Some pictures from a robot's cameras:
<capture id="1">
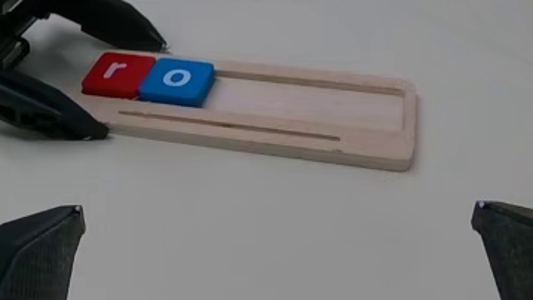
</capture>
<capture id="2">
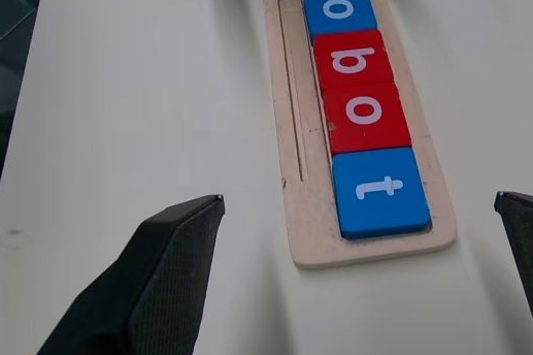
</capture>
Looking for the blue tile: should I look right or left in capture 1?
left
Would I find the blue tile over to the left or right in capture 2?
right
